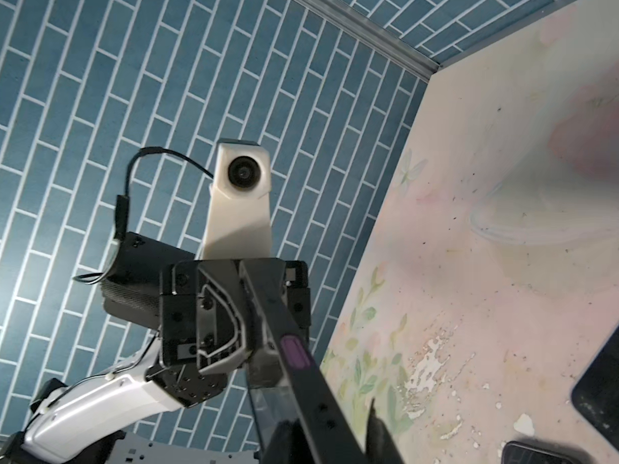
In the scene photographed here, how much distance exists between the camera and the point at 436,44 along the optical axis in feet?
2.328

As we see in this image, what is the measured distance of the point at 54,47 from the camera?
2.104 feet

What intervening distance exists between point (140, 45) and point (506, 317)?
29.26 inches

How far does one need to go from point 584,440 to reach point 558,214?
200mm

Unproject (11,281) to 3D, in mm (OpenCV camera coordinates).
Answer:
(-565, 89, 677)

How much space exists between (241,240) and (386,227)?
520 mm

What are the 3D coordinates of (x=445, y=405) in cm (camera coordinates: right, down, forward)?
(16.5, 19.6, 40.0)

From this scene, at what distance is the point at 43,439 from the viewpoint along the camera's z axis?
0.345 m

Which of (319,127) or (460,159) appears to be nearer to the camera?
(460,159)

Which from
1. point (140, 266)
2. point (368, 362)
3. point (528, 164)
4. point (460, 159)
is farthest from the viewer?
point (368, 362)

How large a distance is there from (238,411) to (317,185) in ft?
1.759

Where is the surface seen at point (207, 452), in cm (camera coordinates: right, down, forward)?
(-14.0, 28.6, 47.2)

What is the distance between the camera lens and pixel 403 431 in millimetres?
452

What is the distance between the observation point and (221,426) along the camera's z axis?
813mm

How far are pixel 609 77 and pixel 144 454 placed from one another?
2.214 ft

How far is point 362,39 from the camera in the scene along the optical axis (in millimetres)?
750

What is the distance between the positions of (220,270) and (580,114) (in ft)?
1.353

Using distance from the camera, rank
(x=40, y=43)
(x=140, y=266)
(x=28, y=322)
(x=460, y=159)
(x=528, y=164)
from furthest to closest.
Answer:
(x=28, y=322)
(x=40, y=43)
(x=460, y=159)
(x=528, y=164)
(x=140, y=266)

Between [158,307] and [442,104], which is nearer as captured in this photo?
[158,307]

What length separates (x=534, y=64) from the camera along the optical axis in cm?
45.6

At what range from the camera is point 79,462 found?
1.275 ft

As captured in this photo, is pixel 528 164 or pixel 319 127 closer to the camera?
pixel 528 164

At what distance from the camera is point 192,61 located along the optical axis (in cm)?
69.2
